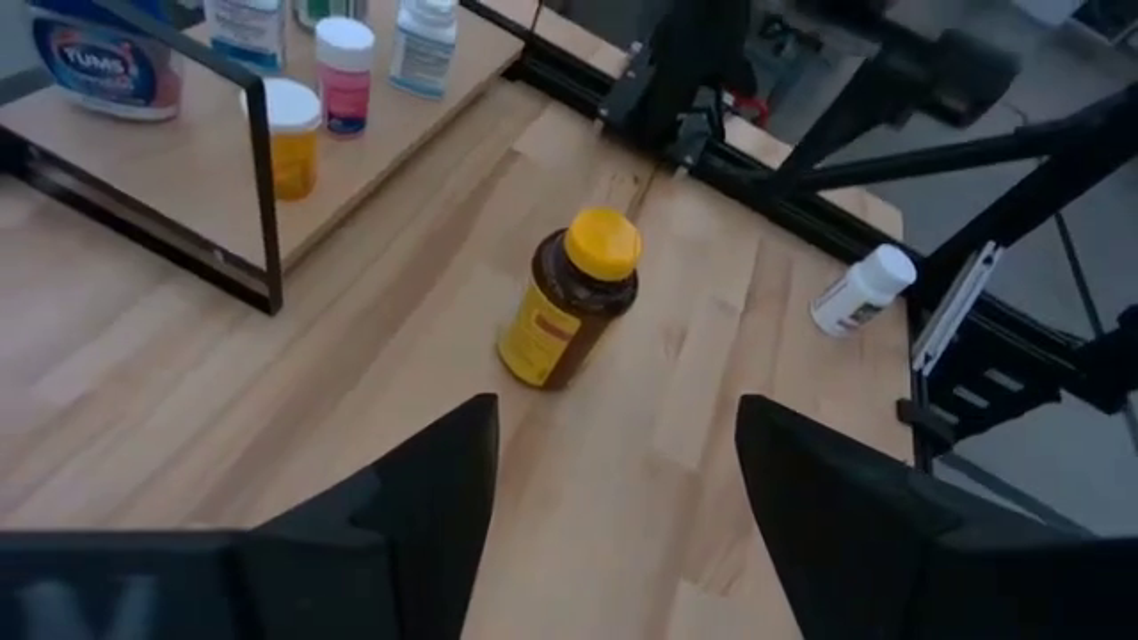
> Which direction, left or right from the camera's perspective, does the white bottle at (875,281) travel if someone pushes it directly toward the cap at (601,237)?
left
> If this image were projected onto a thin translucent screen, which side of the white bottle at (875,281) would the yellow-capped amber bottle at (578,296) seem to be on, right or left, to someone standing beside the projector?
left
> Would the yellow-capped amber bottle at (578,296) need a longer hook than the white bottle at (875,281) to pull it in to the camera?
no
